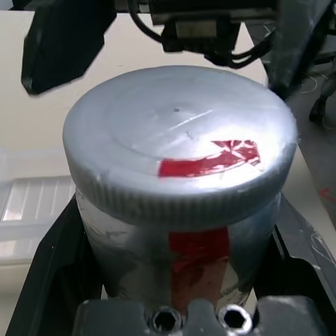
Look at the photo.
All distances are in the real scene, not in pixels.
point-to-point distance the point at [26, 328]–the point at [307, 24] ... 4.4 inches.
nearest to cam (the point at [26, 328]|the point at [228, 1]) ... The point at [26, 328].
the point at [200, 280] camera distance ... 3.0 inches.
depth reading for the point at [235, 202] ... 2.4 inches.
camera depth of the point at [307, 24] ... 3.9 inches.
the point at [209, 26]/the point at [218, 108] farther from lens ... The point at [209, 26].
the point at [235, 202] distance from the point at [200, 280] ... 1.0 inches.
